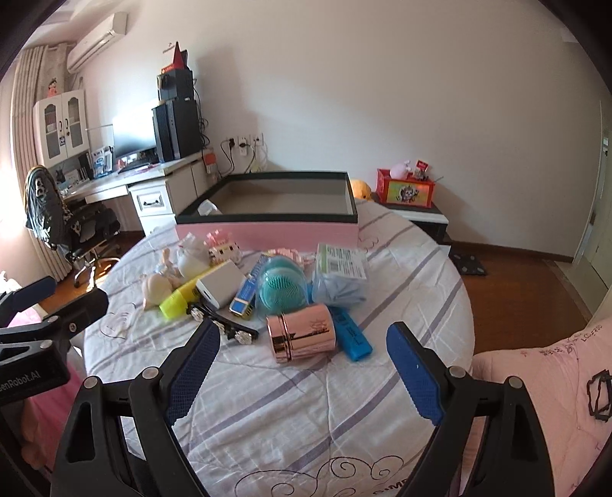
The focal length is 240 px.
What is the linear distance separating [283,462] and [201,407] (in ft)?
0.259

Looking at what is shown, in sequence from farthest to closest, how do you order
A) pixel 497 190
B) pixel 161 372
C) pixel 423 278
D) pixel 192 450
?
pixel 497 190, pixel 423 278, pixel 192 450, pixel 161 372

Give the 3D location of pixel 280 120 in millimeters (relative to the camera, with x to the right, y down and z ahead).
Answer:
(-133, -877, 1271)

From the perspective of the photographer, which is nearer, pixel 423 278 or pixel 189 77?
pixel 423 278

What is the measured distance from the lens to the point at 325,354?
7.87 inches

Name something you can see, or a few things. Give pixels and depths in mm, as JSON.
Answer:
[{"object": "rose-gold cylinder", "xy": [301, 332], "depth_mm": 180}]

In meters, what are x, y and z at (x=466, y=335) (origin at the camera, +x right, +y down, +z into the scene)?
(0.176, 0.078, 0.198)

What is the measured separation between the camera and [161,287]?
0.246 m

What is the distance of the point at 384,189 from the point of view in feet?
4.077

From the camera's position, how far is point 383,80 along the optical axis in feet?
3.419

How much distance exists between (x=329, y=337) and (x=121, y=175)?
172.8 centimetres

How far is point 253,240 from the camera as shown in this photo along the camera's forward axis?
1.102ft

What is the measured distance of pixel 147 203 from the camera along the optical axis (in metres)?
1.085

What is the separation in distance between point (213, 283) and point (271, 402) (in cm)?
14.3

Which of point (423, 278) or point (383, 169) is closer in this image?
point (423, 278)

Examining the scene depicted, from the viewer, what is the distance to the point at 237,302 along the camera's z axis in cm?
24.0

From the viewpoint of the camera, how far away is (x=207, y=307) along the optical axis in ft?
0.789

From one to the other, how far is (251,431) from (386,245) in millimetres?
302
